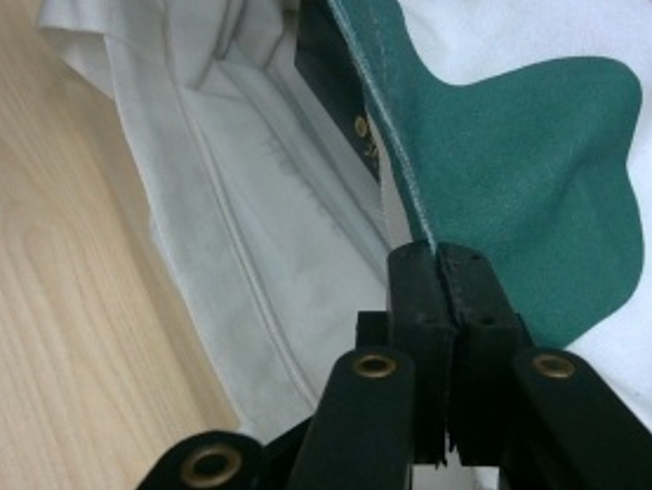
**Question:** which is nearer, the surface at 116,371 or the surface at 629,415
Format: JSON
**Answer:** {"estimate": "surface at 629,415"}

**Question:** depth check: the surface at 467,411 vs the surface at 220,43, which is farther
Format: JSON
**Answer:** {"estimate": "surface at 220,43"}

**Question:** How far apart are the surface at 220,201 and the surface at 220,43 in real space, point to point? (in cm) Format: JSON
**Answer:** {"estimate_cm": 8}

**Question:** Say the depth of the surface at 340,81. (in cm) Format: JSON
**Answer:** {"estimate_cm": 23}

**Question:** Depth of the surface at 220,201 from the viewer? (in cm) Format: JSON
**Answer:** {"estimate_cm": 21}

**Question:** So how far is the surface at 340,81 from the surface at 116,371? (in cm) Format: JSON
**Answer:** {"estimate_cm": 15}

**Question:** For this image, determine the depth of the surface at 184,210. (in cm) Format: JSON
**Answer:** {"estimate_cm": 21}

